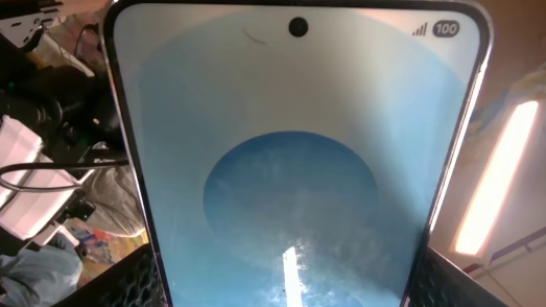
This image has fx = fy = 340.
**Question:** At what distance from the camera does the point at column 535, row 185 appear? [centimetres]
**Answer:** 193.8 centimetres.

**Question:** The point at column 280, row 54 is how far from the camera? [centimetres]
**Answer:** 6.1 centimetres.

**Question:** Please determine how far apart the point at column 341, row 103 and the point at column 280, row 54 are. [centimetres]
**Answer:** 1.5 centimetres.

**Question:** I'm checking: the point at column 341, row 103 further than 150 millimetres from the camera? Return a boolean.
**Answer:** False

